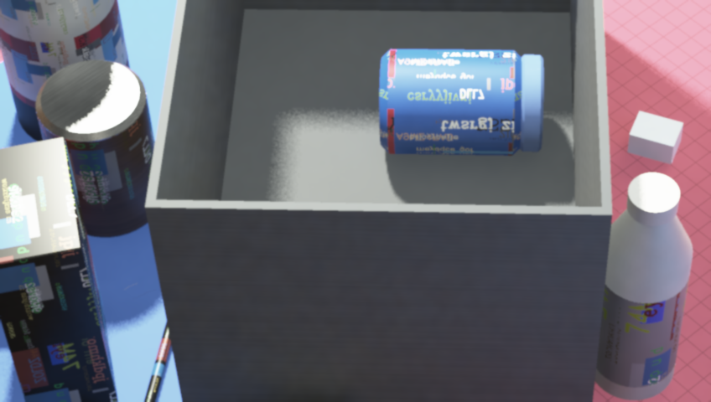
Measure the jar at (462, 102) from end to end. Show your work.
True size ≈ 11.3 cm
Endpoints: (379, 101), (542, 103)
Size in the image = √((542 - 379)² + (103 - 101)²) = 163 px
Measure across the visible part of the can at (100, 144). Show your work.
True size ≈ 12.7 cm
Endpoints: (81, 61), (122, 236)
Size in the image = √((122 - 81)² + (236 - 61)²) = 180 px
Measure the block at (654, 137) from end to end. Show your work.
True size ≈ 3.5 cm
Endpoints: (630, 130), (678, 144)
Size in the image = √((678 - 630)² + (144 - 130)²) = 50 px
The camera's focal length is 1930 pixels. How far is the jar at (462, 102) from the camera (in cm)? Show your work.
Depth = focal length × true size / size in the image = 1930 × 11.3 / 163 = 133.8 cm
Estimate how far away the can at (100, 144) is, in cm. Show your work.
Depth = focal length × true size / size in the image = 1930 × 12.7 / 180 = 136.2 cm
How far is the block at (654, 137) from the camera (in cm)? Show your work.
Depth = focal length × true size / size in the image = 1930 × 3.5 / 50 = 135.1 cm
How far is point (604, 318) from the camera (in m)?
1.202
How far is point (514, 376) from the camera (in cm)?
119.1
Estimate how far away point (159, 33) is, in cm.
147.6
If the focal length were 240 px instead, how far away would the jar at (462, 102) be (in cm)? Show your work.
Depth = focal length × true size / size in the image = 240 × 11.3 / 163 = 16.6 cm
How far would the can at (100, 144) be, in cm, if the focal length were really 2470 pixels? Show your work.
Depth = focal length × true size / size in the image = 2470 × 12.7 / 180 = 174.3 cm
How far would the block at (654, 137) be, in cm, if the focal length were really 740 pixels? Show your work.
Depth = focal length × true size / size in the image = 740 × 3.5 / 50 = 51.8 cm
